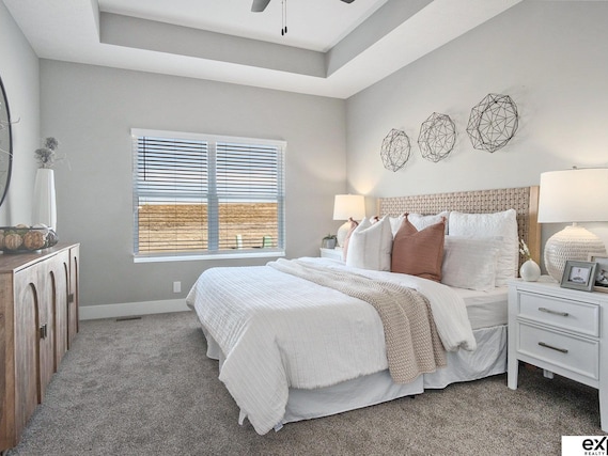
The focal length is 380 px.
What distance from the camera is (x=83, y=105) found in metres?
3.96

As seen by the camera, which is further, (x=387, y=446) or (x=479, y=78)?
(x=479, y=78)

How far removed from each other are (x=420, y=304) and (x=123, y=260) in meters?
3.29

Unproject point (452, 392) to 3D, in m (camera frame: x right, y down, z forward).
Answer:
(0.91, 1.00, 2.32)

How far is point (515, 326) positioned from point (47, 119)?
4556 mm

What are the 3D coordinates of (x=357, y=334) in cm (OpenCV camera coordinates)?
(29, 57, 202)

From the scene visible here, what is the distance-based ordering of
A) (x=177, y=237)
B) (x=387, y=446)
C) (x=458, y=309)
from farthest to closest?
(x=177, y=237) → (x=458, y=309) → (x=387, y=446)

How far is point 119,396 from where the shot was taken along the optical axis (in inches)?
89.8

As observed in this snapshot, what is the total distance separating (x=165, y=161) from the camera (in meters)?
4.35

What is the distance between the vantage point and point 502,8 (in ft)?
9.68

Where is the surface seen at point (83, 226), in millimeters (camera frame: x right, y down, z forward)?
(-2351, -12, 3988)

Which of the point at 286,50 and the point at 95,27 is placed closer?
the point at 95,27

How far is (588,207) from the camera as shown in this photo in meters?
2.15

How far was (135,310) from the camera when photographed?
4.16m

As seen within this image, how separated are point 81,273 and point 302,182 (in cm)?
280

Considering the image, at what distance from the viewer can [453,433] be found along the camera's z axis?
6.21 ft

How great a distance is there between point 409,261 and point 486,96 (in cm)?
155

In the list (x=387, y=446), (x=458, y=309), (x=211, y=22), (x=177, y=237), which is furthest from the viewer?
(x=177, y=237)

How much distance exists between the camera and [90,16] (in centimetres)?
306

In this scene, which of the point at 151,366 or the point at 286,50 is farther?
the point at 286,50

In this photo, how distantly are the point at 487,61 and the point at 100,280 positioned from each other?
4.30m

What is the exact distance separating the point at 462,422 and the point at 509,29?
112 inches

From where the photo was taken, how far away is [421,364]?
2.15m
